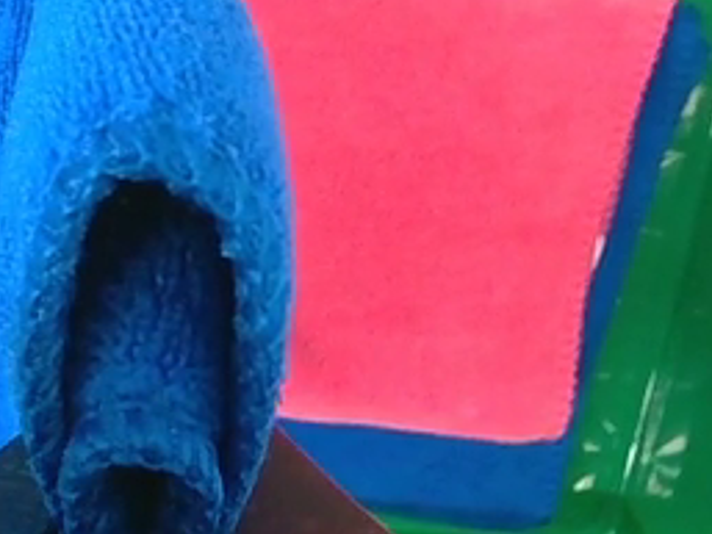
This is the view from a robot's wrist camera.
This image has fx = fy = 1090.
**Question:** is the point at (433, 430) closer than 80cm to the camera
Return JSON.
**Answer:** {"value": true}

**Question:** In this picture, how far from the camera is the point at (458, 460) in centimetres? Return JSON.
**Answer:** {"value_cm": 32.7}

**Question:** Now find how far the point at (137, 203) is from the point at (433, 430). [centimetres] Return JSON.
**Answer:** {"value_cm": 23.1}

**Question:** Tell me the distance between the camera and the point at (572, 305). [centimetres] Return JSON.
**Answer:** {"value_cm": 31.4}

